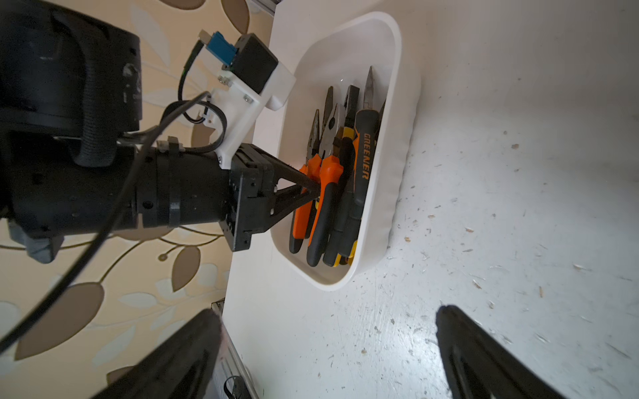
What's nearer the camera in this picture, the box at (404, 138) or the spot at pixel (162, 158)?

spot at pixel (162, 158)

